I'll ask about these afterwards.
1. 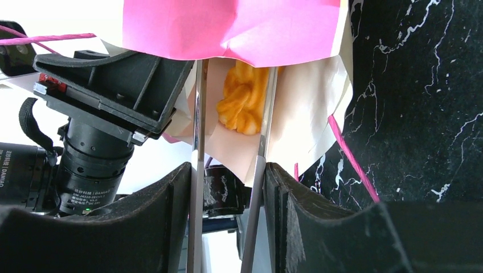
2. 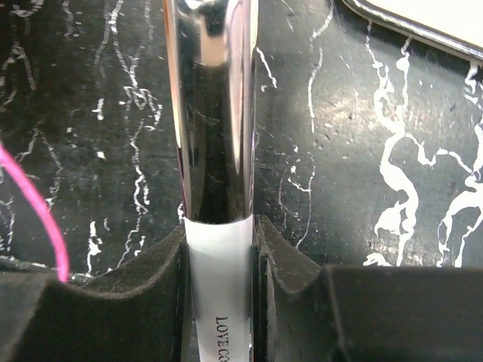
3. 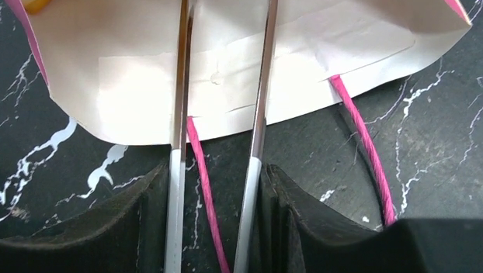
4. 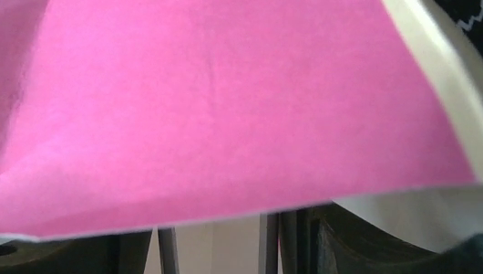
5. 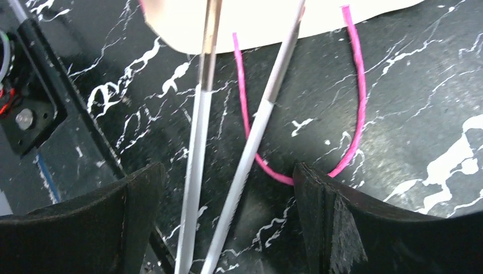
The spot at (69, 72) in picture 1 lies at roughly 183 mm from the camera.
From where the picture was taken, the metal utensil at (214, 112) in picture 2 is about 84 mm away.
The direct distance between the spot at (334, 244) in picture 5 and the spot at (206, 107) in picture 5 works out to 124 mm.
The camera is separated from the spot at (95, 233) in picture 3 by 71 mm.
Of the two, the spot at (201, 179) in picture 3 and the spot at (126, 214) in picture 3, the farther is the spot at (201, 179) in picture 3.
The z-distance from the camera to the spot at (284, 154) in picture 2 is 219 mm.
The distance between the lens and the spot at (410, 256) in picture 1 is 32 mm.
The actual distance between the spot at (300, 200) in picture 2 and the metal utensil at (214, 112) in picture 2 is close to 145 mm.
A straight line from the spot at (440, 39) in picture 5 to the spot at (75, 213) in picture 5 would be 193 mm long.
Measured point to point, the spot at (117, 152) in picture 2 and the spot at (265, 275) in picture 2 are 200 mm apart.
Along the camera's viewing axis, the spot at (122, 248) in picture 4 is 103 mm out.
